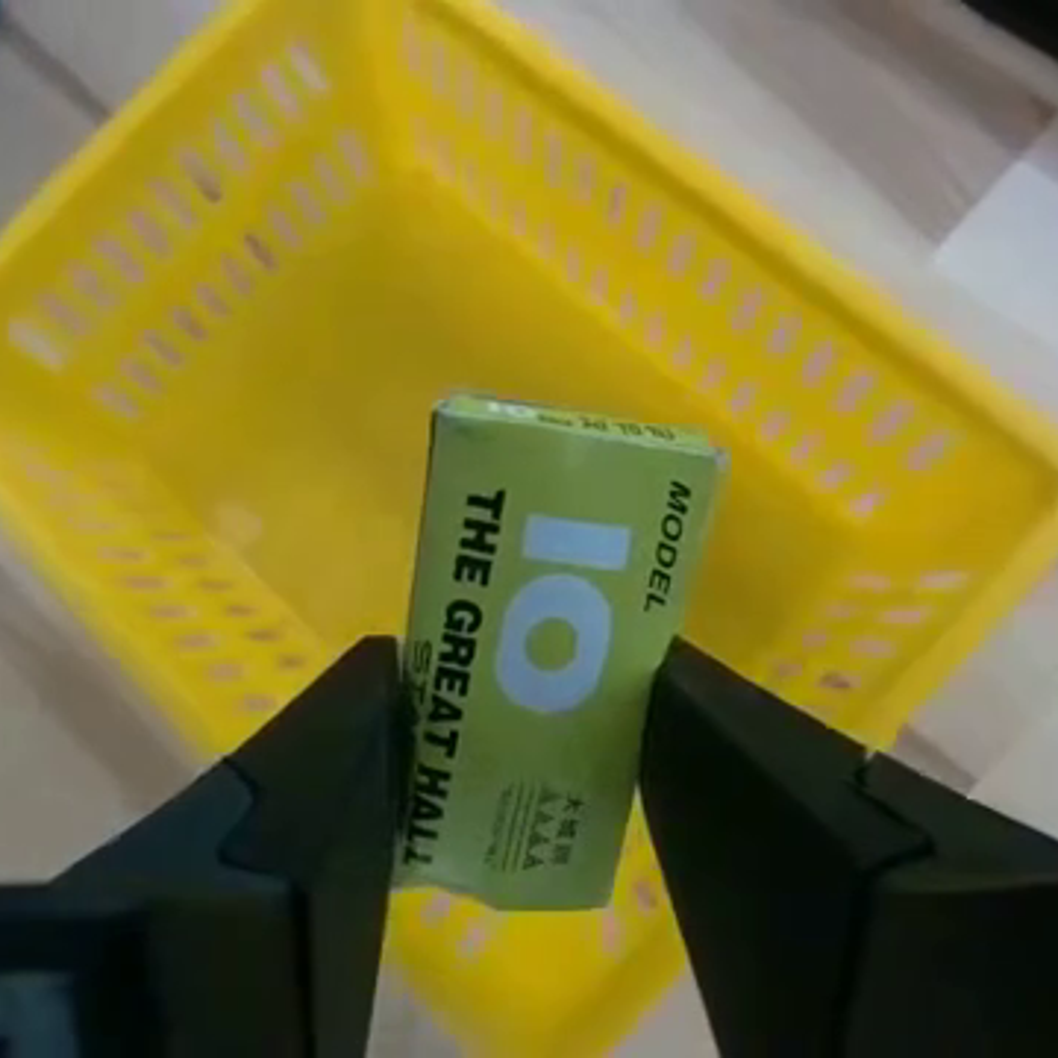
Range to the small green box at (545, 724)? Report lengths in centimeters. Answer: 9.6
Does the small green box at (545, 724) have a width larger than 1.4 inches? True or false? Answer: false
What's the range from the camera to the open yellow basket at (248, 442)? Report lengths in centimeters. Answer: 20.3
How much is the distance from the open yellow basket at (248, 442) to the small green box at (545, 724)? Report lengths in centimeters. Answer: 12.5
